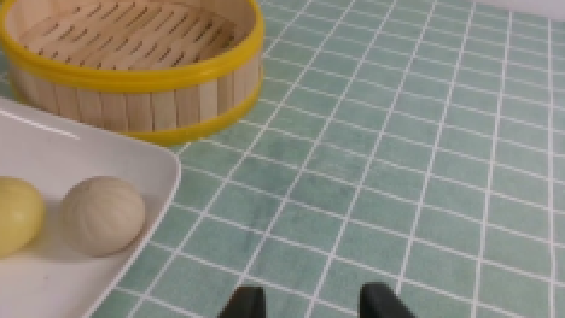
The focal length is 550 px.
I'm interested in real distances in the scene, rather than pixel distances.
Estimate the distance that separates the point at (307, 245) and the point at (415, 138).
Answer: About 0.167 meters
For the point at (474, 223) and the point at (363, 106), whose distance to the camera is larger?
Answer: The point at (363, 106)
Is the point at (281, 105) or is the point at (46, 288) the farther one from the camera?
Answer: The point at (281, 105)
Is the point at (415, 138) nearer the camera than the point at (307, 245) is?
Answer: No
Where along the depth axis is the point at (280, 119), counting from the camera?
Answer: About 0.495 meters
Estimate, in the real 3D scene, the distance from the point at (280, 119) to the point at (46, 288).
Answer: About 0.243 meters
